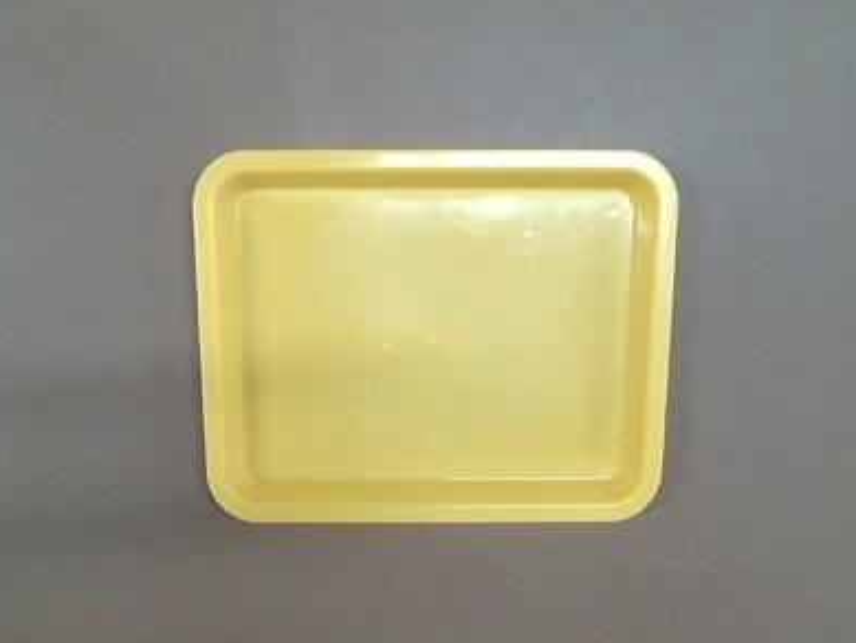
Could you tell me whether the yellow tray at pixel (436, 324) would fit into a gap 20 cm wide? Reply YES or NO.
NO
